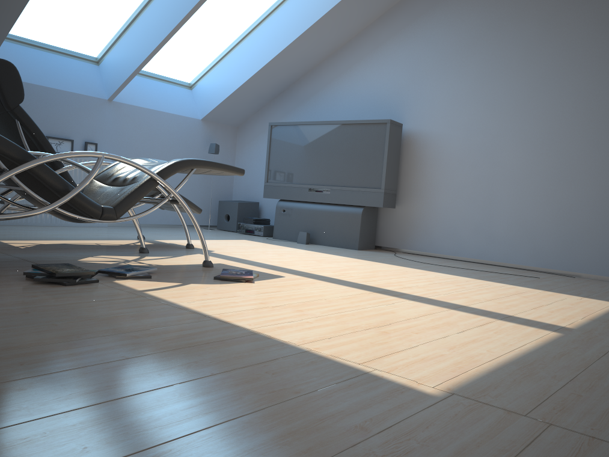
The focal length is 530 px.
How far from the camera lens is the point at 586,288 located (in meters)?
4.05

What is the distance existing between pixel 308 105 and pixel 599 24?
341cm

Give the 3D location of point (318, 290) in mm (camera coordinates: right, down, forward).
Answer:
(81, 346, 2995)

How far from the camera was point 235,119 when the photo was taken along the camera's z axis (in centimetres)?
765

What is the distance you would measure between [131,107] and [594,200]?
520 centimetres

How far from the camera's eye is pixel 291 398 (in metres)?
1.32

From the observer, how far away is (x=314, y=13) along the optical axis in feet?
19.9

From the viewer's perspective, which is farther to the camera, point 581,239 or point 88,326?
point 581,239

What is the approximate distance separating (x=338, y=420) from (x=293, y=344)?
0.61 m

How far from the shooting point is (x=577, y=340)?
2.24 meters

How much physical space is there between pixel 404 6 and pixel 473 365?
17.4 ft

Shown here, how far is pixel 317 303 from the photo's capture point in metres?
2.58

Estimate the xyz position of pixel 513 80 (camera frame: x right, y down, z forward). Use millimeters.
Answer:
(2075, -1464, 5289)

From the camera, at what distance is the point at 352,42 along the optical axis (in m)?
6.56

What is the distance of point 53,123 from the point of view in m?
5.85

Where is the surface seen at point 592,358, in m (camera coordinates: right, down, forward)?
(1.06, 0.48, 1.96)

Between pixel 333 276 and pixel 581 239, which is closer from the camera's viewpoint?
pixel 333 276

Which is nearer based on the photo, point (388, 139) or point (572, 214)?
point (572, 214)

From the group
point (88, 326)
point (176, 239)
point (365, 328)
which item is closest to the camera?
point (88, 326)

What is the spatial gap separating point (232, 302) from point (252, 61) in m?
4.93

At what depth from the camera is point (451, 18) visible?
5724 mm

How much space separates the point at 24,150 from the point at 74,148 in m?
3.62

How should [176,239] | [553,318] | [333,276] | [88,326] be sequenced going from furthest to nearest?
[176,239], [333,276], [553,318], [88,326]
